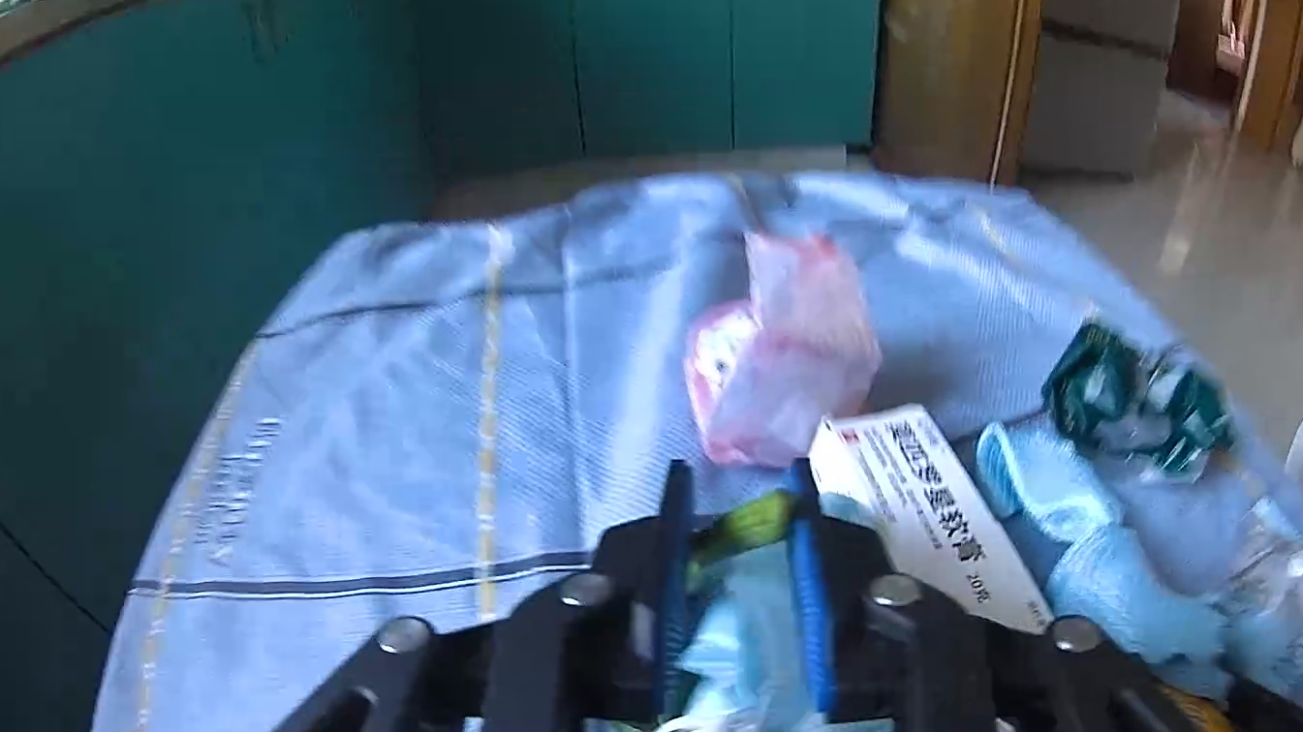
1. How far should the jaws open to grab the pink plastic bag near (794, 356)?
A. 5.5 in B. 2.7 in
B
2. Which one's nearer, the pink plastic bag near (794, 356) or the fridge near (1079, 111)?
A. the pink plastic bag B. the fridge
A
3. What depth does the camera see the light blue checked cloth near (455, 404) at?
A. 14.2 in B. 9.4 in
B
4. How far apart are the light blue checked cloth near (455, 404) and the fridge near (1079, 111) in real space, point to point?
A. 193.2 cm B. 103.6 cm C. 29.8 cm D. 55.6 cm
A
